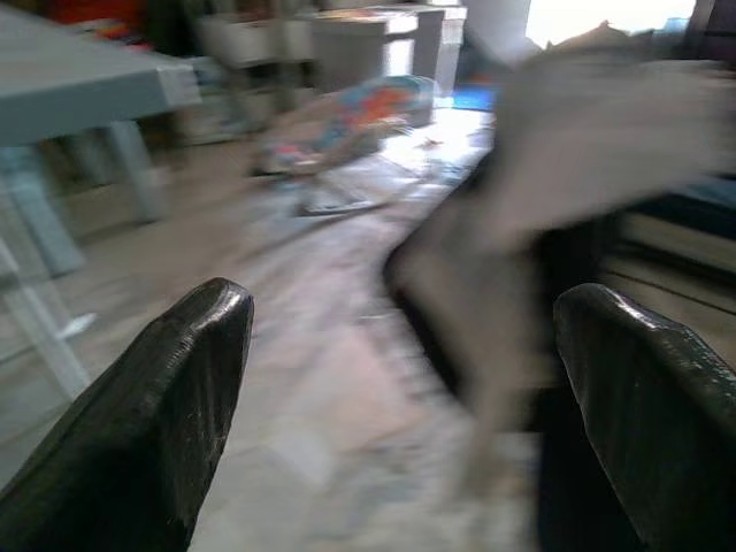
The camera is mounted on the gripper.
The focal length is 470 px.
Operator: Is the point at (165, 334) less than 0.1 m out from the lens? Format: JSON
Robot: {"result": true}
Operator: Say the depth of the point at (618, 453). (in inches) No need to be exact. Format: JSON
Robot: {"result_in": 3}
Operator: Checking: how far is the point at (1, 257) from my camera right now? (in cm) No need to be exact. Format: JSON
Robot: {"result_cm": 79}
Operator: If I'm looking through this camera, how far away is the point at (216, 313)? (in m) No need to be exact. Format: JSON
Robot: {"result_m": 0.08}
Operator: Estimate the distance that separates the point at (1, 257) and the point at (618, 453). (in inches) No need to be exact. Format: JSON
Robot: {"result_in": 39}
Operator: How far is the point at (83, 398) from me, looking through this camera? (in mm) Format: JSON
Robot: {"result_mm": 62}
